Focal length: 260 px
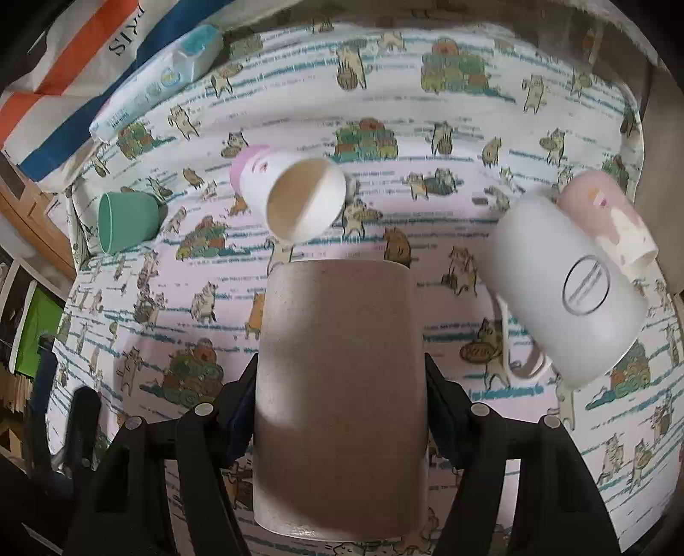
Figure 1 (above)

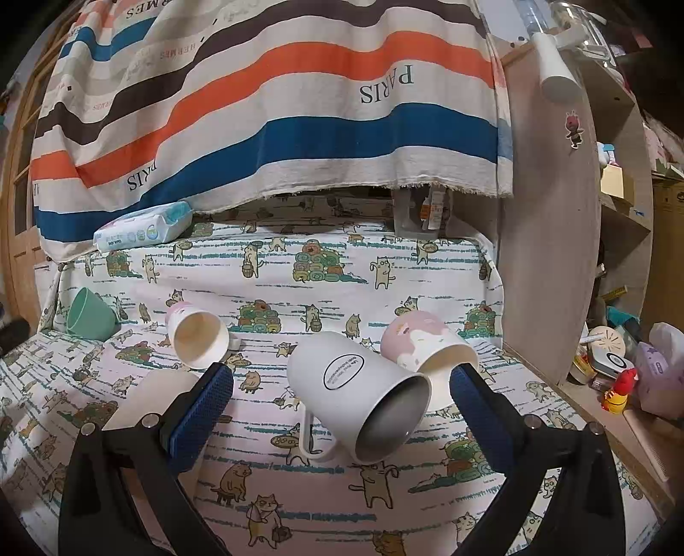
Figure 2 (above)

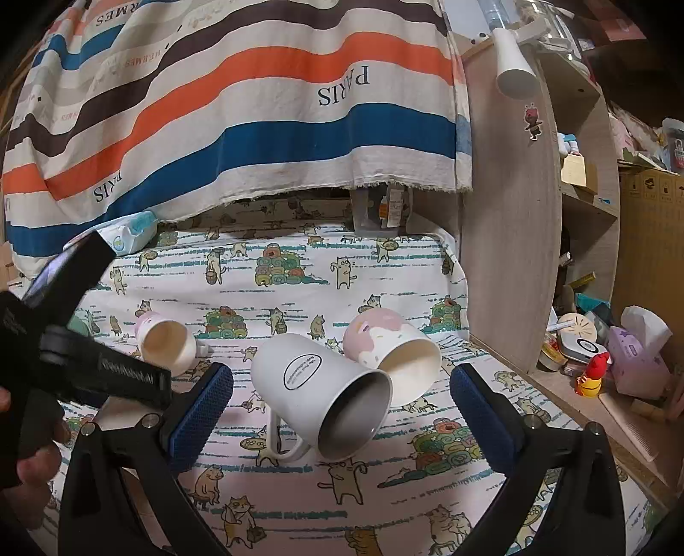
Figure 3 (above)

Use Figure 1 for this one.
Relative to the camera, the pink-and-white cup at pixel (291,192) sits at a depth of 23.3 cm.
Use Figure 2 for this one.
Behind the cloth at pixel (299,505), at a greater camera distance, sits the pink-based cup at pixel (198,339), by 18.9 cm.
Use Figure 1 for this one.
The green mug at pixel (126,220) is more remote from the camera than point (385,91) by 6.6 cm.
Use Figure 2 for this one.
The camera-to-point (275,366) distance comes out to 32.5 cm.
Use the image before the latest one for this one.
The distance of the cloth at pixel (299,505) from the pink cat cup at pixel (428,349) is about 17.1 cm.
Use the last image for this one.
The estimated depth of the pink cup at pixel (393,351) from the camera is 23.1 cm.
